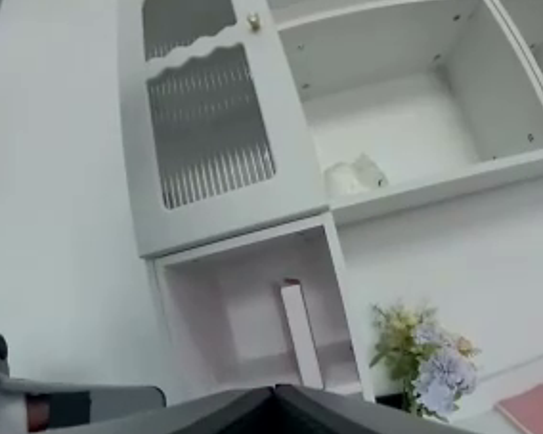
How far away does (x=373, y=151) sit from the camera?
2.073ft

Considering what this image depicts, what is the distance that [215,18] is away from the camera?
47.0cm

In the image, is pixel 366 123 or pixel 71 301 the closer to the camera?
pixel 366 123

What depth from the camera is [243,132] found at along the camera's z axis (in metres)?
0.426

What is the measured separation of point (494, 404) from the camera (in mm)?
478

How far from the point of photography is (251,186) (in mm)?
405

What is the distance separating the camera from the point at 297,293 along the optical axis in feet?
1.258

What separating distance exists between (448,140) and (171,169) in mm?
594

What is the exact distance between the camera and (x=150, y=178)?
443 millimetres

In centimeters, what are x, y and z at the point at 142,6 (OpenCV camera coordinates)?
(-26.7, -44.3, 51.8)

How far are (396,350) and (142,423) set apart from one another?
56.6 centimetres

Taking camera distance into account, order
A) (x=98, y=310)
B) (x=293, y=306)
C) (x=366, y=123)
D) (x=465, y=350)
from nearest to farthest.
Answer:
(x=293, y=306) → (x=465, y=350) → (x=366, y=123) → (x=98, y=310)

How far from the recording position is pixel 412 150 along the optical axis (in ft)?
2.021

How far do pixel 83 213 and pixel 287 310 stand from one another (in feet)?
2.303

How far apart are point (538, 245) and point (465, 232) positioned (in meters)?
0.196

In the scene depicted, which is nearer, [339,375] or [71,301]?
[339,375]

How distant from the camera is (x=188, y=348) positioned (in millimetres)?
433

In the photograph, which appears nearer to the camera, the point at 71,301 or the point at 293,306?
the point at 293,306

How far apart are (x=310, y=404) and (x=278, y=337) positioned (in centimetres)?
55.0

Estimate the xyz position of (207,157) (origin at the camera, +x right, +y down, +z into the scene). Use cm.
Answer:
(-9.7, -9.0, 43.3)

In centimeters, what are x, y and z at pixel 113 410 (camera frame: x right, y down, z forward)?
(-9.0, 10.5, 12.9)

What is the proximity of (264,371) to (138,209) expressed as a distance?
370 millimetres

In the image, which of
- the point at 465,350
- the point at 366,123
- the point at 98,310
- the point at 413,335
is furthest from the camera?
the point at 98,310
